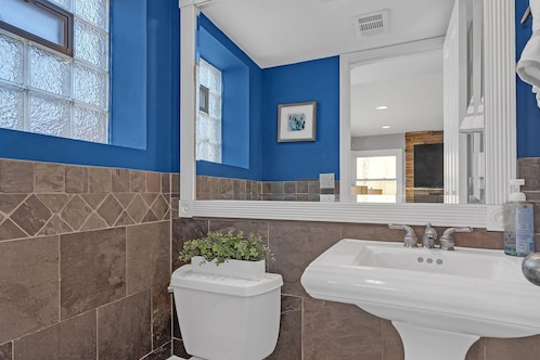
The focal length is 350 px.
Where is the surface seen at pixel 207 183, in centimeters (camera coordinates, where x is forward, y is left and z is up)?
(170, 31, -2)

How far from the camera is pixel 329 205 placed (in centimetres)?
143

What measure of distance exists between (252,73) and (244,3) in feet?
1.08

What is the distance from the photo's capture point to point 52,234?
3.75 feet

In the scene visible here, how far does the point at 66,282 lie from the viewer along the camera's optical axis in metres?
1.19

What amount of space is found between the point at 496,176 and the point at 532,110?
9.2 inches

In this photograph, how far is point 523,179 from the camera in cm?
118

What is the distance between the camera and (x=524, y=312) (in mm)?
722

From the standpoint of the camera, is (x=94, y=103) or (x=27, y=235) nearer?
(x=27, y=235)

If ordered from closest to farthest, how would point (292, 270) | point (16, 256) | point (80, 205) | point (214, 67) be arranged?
point (16, 256) < point (80, 205) < point (292, 270) < point (214, 67)

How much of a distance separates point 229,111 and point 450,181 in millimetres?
1008

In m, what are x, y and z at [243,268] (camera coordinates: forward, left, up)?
(1.42, 0.11, -0.37)

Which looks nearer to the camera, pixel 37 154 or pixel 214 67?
pixel 37 154

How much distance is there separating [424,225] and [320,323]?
57cm

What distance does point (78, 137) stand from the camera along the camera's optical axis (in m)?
1.48

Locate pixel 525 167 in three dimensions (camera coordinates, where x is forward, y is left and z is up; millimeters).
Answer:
(1190, -814, 38)

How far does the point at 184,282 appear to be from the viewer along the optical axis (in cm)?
138

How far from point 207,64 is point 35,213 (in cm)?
108

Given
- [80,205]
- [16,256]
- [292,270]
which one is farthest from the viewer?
[292,270]

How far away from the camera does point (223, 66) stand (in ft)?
5.69

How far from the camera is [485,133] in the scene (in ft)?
4.06

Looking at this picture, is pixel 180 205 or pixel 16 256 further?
pixel 180 205

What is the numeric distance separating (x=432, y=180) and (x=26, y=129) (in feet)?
5.07
